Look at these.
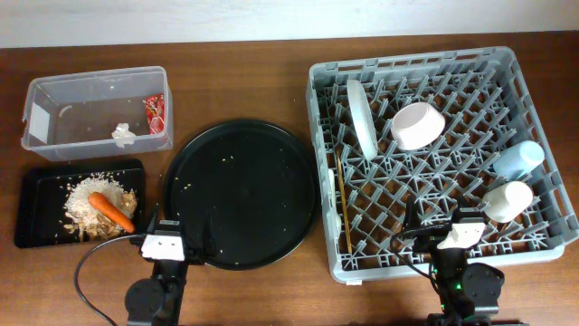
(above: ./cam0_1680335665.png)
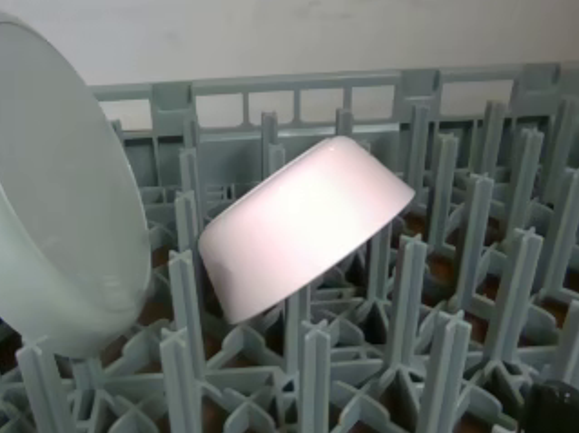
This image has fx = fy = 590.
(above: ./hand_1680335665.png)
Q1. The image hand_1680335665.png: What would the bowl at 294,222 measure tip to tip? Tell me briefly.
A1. I'd guess 0.103 m.

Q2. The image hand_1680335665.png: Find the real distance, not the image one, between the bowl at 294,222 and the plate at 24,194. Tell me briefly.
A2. 0.116 m or so.

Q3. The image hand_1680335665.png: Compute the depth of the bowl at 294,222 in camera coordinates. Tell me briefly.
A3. It's about 0.267 m away.

